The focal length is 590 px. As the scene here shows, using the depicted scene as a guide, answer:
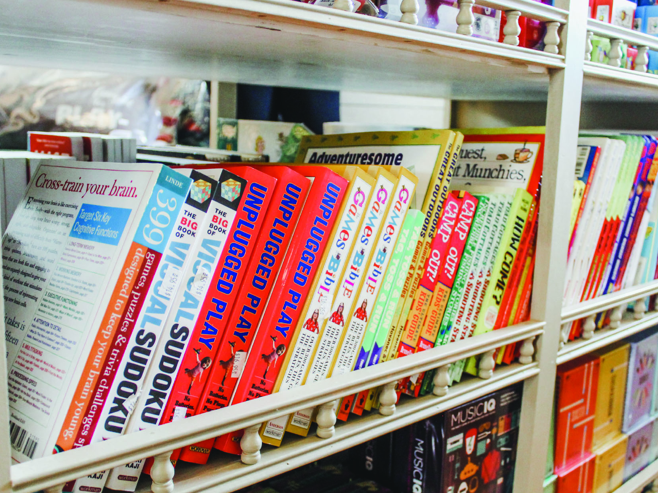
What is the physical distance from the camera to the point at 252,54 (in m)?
0.81

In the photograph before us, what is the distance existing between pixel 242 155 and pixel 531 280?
0.63 meters

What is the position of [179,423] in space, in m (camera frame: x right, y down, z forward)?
(-0.14, 0.16, 0.56)

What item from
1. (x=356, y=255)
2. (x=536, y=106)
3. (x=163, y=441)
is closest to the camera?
(x=163, y=441)

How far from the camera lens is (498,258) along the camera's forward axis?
2.82 ft

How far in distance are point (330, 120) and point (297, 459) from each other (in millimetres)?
1500

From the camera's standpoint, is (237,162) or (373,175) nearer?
(373,175)

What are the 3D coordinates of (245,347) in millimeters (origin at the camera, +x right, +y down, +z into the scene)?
(-87, 106, 631)

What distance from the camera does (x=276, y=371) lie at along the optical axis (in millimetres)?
647

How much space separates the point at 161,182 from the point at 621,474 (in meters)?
1.23

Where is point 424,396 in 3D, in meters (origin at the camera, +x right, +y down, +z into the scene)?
(0.13, 0.20, 0.79)

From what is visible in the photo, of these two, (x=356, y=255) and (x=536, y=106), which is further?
(x=536, y=106)

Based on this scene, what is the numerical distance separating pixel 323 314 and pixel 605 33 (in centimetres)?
64

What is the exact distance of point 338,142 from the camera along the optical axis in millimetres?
1019

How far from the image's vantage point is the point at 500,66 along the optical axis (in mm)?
793

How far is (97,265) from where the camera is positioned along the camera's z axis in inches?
21.8

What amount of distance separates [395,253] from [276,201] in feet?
0.61

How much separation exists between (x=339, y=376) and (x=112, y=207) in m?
0.31

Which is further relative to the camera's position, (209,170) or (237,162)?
(237,162)

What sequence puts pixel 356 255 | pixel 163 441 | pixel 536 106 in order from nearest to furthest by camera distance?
pixel 163 441, pixel 356 255, pixel 536 106

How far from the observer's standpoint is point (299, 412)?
67 cm

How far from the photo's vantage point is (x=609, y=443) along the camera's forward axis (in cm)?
124

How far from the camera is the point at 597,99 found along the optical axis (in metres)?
1.47
